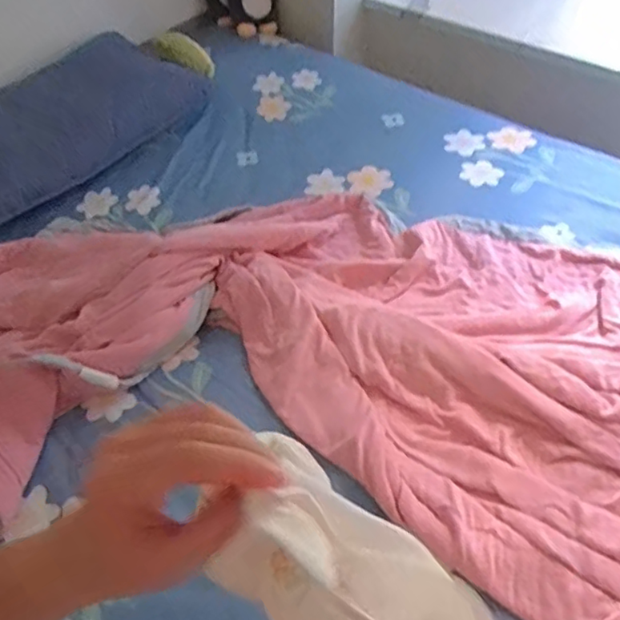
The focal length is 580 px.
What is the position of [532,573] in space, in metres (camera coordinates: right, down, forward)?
(0.288, 0.344, 0.774)

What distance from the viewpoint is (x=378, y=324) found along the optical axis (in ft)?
3.333

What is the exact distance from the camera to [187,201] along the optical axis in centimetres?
133.4

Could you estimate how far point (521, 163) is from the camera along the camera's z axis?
4.380ft

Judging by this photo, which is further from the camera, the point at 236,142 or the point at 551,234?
the point at 236,142

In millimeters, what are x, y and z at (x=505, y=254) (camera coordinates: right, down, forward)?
(372, -106, 1151)

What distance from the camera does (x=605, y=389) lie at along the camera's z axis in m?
0.922

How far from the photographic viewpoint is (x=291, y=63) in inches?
63.42

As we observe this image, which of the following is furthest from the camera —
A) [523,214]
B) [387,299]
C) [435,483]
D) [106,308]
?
[523,214]

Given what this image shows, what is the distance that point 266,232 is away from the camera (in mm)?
1118

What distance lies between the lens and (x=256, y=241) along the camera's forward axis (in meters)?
1.102

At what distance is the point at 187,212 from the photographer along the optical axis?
1.325 meters

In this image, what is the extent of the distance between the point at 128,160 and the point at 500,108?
1.095 metres

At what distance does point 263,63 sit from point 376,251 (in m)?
0.786

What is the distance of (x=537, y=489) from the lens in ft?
2.764

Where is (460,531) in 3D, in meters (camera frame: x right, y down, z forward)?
(0.200, 0.298, 0.792)

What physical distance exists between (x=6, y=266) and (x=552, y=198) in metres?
1.133

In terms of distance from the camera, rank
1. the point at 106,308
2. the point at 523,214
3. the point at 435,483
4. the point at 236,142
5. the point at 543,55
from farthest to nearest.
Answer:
the point at 543,55 → the point at 236,142 → the point at 523,214 → the point at 106,308 → the point at 435,483

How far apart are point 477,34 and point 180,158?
34.23 inches

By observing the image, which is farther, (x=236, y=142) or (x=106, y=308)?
(x=236, y=142)

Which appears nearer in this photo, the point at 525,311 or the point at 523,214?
the point at 525,311

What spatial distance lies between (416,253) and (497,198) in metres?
0.280

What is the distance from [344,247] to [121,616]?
0.766 m
